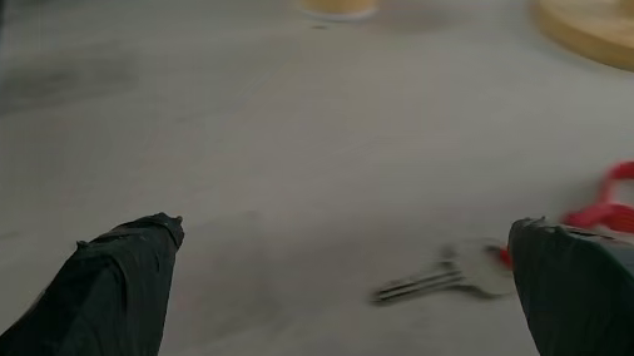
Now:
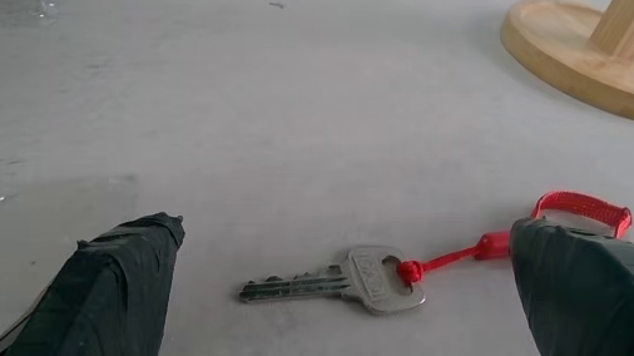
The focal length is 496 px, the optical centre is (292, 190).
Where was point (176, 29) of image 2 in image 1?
[241, 69]
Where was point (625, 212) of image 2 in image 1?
out of view
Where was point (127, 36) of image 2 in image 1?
[202, 85]
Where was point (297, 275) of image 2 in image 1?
[415, 274]
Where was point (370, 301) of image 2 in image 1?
[483, 287]
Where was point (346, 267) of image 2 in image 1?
[456, 262]
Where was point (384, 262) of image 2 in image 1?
[486, 252]
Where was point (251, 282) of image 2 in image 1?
[381, 287]
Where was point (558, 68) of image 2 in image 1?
[594, 41]
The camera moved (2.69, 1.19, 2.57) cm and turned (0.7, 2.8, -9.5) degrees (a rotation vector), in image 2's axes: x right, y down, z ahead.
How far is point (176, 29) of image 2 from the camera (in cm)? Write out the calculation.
Same point in image 1: (241, 69)
Lens distortion: small
Corrected for the turn = (241, 69) rotated by (-0.7, -2.8, 9.5) degrees = (237, 66)
Shift in x = 237 − 176 = 61 px
Pixels from centre = 237 − 292 = -55 px
Depth = (focal length × move right − pixels from centre × move ahead) ÷ shift = (496 × 2.69 − (-55) × 2.57) ÷ 61 = (1334.24 − (-141.35)) ÷ 61 = 1475.59 ÷ 61 = 24.2 cm
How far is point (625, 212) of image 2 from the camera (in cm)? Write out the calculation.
Same point in image 1: out of view, so can't triangulate
Estimated depth ≈ 17.4 cm
